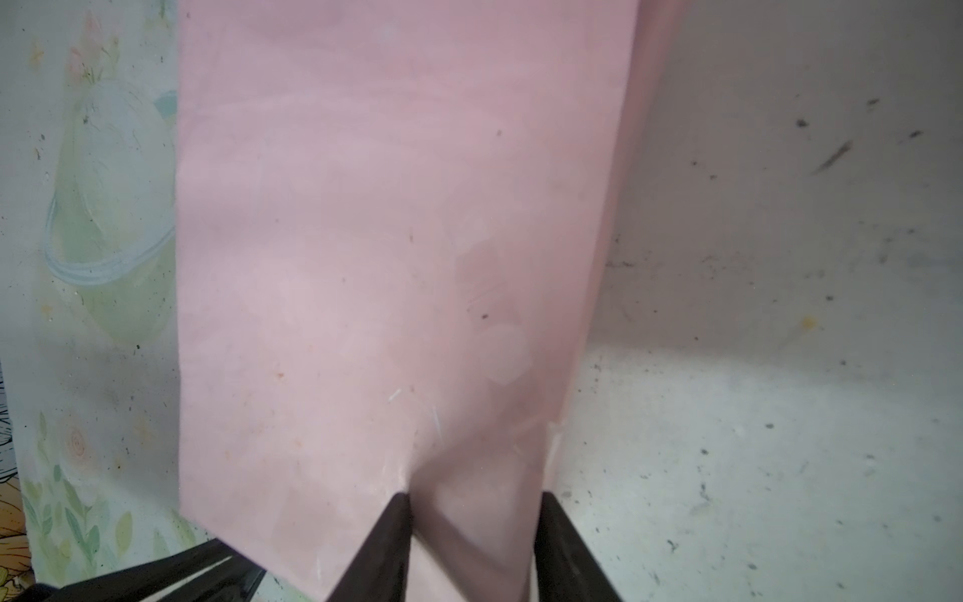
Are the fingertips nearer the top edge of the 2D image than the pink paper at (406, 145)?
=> no
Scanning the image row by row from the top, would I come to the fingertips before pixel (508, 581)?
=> yes
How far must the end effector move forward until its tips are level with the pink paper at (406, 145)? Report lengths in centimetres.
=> around 2.3 cm
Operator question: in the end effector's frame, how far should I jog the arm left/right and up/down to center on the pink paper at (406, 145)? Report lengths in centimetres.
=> left by 1.4 cm / up by 8.6 cm
